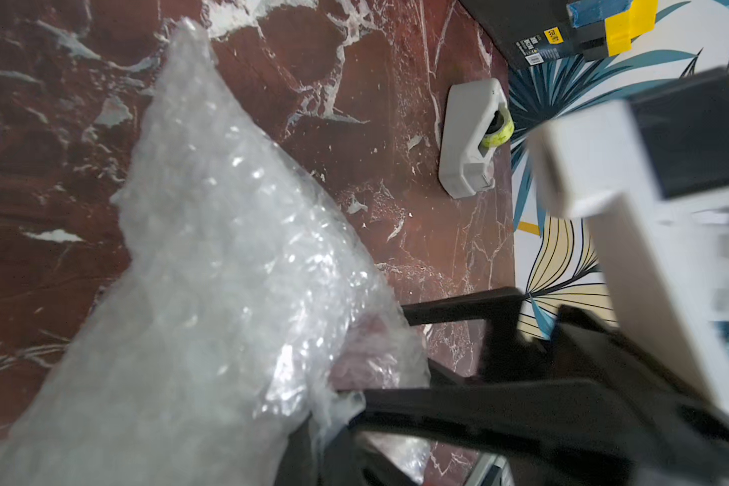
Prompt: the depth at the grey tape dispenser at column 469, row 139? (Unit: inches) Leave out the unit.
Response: 14

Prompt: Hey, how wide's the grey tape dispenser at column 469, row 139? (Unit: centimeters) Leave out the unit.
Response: 7

